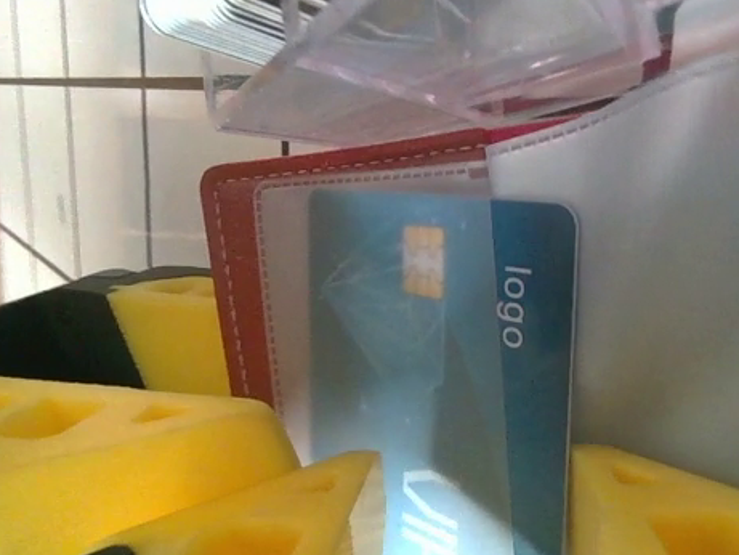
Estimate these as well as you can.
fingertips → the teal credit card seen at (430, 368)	1.7 cm.
